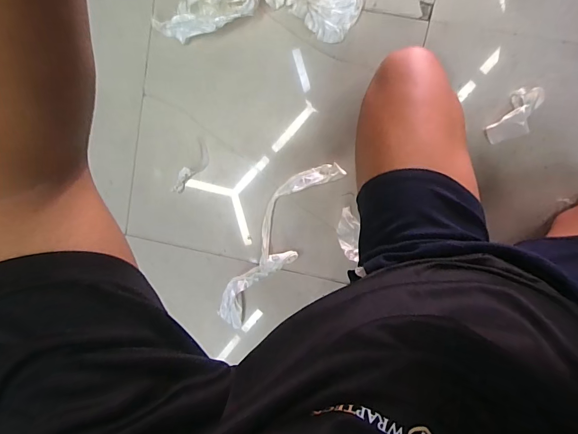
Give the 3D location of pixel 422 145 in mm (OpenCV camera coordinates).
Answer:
(200, -107, 525)

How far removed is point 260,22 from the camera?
2.554 ft

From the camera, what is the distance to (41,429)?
0.167 m

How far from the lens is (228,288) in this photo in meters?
0.873

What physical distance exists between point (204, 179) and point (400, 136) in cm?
48.3

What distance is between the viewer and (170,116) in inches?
32.71

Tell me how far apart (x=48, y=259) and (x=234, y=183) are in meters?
0.668

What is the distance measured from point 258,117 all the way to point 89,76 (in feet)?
2.165

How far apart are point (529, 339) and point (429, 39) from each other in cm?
65.7

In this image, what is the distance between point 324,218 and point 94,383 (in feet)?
2.222

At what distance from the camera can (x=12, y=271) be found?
6.97 inches

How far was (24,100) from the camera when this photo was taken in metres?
0.152

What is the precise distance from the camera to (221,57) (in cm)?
80.3

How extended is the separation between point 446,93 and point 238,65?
1.503 feet

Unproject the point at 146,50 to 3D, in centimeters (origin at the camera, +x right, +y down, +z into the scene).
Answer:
(-33.0, -38.3, 82.2)

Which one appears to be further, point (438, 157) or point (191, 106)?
point (191, 106)

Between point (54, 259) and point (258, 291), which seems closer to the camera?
point (54, 259)

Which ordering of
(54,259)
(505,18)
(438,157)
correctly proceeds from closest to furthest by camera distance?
(54,259)
(438,157)
(505,18)

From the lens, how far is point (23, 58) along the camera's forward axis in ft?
0.457

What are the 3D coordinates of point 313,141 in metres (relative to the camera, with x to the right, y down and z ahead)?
(0.058, -0.175, 0.816)

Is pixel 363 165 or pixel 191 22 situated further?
pixel 191 22

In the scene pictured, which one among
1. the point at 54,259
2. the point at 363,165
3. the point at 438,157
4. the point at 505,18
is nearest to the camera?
the point at 54,259

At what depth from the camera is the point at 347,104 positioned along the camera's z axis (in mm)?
799
